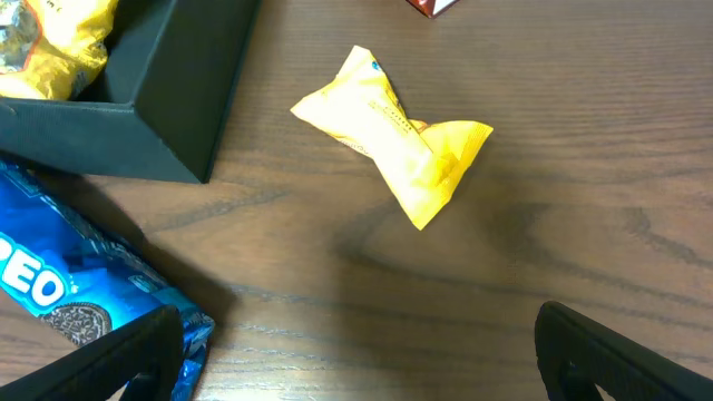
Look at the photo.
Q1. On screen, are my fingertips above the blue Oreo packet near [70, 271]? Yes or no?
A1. no

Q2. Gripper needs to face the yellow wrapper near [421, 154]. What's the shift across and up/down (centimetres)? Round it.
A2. right by 3 cm and up by 1 cm

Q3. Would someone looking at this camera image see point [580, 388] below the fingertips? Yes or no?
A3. yes

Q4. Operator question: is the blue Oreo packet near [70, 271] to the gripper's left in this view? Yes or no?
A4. yes

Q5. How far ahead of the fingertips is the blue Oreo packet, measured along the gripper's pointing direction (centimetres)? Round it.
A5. around 6 cm

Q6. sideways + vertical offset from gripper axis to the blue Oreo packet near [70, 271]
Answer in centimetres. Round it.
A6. left by 13 cm and down by 3 cm

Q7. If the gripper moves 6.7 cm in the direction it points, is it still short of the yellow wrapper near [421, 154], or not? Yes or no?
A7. yes

